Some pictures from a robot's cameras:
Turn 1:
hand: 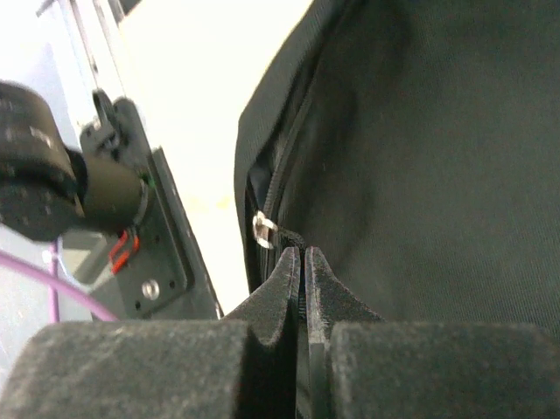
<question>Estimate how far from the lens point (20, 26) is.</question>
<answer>Around 18.8 inches.</answer>
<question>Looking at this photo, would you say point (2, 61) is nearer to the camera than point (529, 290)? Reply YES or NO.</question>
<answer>NO</answer>
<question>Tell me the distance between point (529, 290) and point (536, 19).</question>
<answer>~5.7 inches</answer>
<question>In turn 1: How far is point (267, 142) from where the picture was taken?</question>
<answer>Close to 8.4 inches.</answer>
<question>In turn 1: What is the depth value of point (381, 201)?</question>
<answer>Roughly 9.1 inches from the viewpoint.</answer>
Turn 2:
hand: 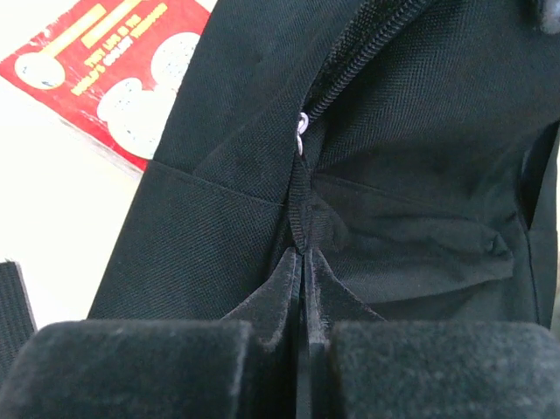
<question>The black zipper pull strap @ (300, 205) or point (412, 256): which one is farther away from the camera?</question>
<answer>Point (412, 256) is farther.</answer>
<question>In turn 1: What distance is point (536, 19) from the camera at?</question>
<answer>7.7 inches from the camera.</answer>
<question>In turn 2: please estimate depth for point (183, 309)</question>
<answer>It's 6.2 inches away.</answer>
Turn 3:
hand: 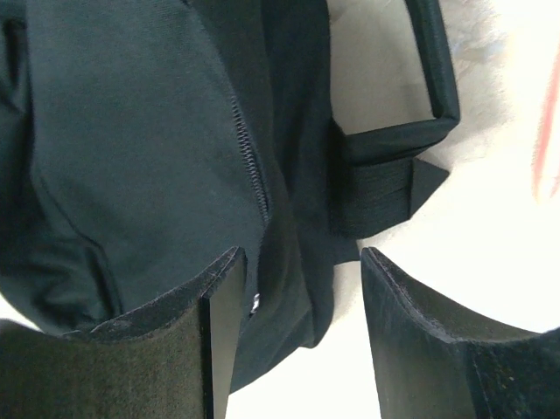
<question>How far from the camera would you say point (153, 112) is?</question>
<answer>Approximately 7.9 inches.</answer>
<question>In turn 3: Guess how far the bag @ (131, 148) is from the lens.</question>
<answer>Looks like 8.6 inches.</answer>
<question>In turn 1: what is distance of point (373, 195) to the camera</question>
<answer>Somewhere near 9.2 inches.</answer>
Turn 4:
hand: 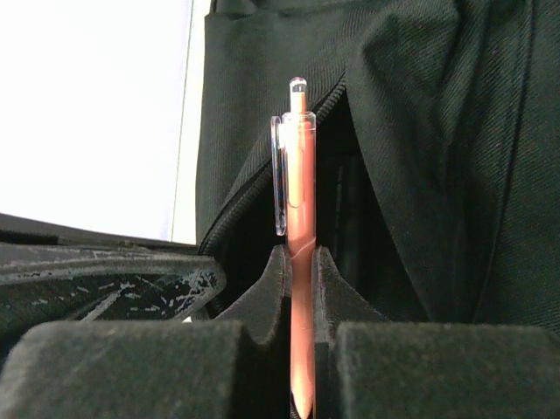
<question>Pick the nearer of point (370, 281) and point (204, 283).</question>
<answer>Pretty sure it's point (204, 283).</answer>
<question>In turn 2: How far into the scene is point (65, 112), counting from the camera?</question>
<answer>Maybe 9.0 inches.</answer>
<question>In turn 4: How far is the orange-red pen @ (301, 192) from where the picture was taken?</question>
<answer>5.2 inches from the camera.</answer>
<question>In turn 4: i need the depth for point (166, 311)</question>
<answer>I'd say 5.0 inches.</answer>
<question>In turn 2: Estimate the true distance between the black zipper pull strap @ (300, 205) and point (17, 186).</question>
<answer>That's roughly 7.3 inches.</answer>
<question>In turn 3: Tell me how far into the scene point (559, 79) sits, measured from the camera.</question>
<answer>About 6.9 inches from the camera.</answer>
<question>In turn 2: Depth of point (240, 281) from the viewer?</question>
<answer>It's roughly 6.1 inches from the lens.</answer>
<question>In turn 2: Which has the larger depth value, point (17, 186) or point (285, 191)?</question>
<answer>Point (17, 186), it's more distant.</answer>
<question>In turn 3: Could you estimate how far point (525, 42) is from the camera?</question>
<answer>That's 7.1 inches.</answer>
